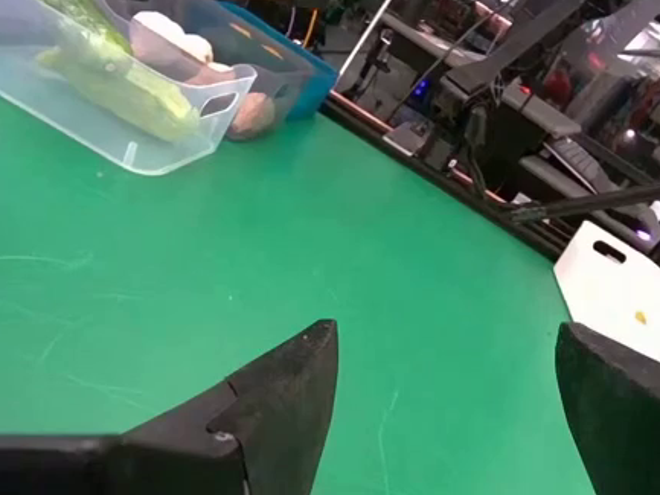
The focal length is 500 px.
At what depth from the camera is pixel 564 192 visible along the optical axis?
37.93 inches

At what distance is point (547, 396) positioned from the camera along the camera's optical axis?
410 millimetres

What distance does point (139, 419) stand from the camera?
0.235 m

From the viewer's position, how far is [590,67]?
1.365m

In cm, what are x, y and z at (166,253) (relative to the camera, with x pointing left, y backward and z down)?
(10.5, -33.8, 0.4)

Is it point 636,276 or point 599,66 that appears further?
point 599,66

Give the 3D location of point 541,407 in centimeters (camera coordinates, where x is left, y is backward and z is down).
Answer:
(-17.9, -39.3, 13.5)

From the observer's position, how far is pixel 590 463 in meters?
0.077

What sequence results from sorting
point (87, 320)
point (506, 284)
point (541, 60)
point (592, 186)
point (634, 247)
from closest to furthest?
point (87, 320), point (506, 284), point (541, 60), point (634, 247), point (592, 186)

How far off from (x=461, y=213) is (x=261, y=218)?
36.3 cm

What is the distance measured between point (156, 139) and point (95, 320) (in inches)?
6.45

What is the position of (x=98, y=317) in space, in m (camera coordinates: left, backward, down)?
(0.120, -0.272, 0.037)

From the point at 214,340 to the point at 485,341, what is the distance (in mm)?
254

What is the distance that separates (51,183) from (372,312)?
239mm

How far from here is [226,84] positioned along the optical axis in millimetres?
409

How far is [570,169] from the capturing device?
1.052 metres

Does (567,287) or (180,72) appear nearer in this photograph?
(180,72)

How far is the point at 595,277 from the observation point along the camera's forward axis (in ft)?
1.830

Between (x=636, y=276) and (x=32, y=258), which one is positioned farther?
(x=636, y=276)

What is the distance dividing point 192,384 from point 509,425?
0.232 metres

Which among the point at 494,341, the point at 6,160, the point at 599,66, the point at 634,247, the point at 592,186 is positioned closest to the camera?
the point at 6,160

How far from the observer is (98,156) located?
0.393m

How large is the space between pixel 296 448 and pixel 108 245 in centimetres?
27.3
